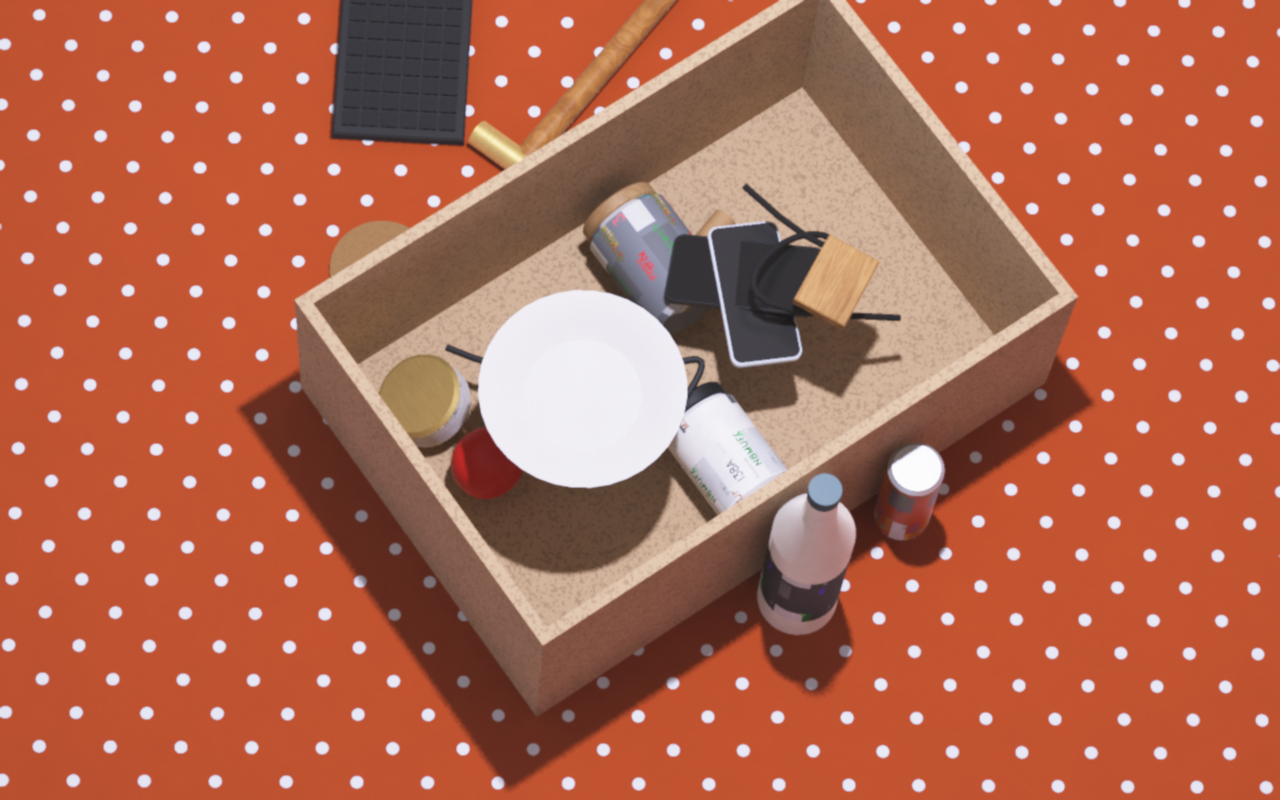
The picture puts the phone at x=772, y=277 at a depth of 3.98m.
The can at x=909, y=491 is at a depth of 3.89m.
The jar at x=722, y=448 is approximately 0.08m in width.
